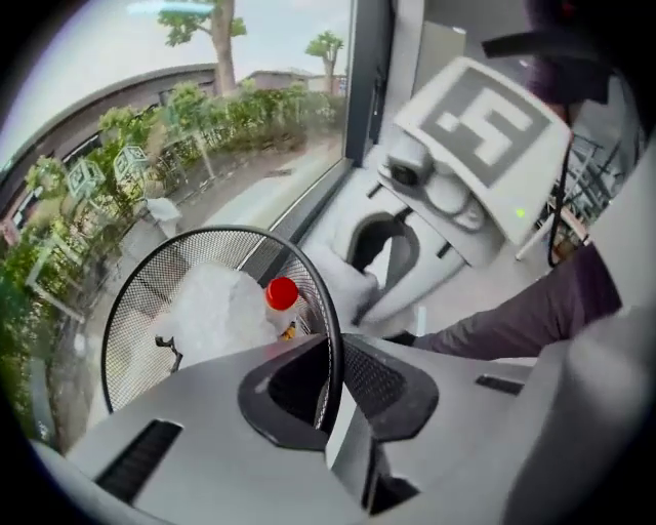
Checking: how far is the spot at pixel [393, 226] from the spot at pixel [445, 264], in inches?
2.0 in

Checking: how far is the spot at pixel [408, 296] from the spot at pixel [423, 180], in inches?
2.9 in

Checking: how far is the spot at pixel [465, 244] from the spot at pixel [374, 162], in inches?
39.0 in

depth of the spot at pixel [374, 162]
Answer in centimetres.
84.7 cm

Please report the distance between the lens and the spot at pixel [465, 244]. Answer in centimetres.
7.4 cm

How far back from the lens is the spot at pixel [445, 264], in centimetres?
8.3 cm

